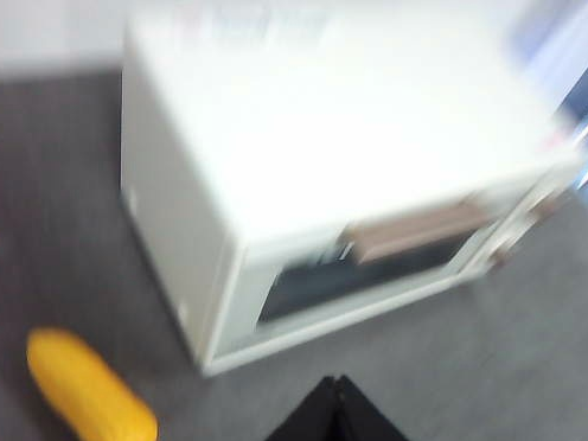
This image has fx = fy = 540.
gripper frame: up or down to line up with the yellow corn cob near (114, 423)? down
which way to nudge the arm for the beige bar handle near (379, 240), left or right right
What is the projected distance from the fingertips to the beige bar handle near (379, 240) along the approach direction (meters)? 0.275
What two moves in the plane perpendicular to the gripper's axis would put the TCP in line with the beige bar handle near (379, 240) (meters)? 0.032 to the right; 0.035 down
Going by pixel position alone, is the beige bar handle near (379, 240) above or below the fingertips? above
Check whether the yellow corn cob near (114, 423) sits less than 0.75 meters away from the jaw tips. yes
